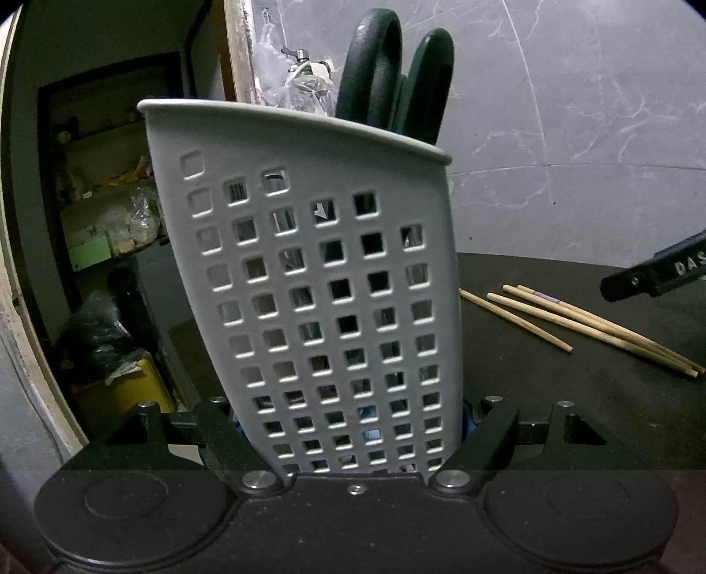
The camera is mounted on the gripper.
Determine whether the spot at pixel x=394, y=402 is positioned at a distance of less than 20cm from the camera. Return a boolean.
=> True
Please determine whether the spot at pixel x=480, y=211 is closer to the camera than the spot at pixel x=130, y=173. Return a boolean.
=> True
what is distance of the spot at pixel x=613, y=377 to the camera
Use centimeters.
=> 17.7
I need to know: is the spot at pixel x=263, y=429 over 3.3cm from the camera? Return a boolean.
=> True
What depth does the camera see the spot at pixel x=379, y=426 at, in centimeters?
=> 8.5
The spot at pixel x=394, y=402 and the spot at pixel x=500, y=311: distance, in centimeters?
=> 26.2
